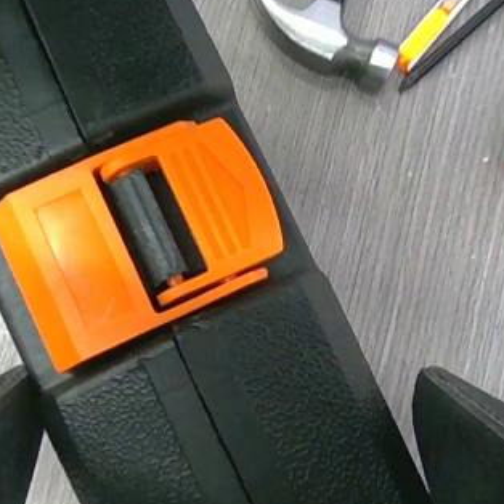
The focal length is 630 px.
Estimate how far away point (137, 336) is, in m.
0.123
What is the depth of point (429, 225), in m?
0.279
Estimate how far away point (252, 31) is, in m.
0.283
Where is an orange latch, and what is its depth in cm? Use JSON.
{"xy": [89, 300], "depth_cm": 12.2}
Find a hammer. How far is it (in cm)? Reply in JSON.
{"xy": [313, 36], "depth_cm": 26.8}
